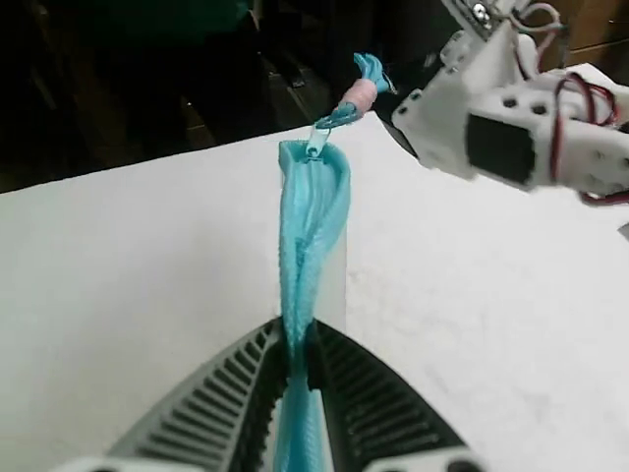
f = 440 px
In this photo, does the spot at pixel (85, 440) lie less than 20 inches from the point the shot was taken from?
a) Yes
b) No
a)

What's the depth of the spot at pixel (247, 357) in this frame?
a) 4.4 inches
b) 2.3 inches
a)

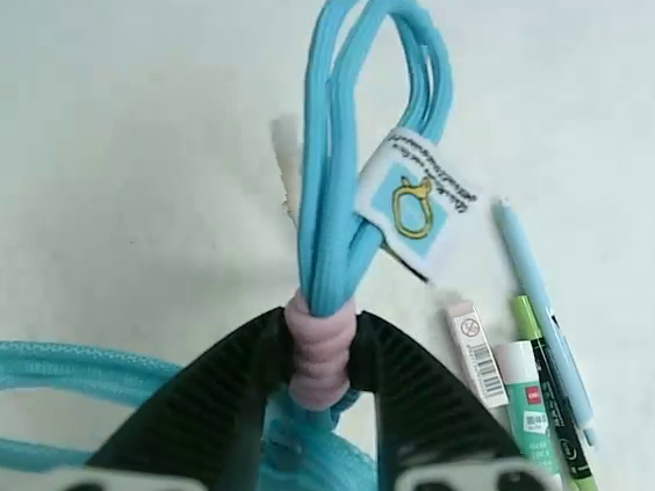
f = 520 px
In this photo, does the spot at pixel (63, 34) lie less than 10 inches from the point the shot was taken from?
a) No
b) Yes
a)

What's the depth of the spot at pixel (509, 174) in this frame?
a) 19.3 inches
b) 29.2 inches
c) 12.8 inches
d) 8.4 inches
c)

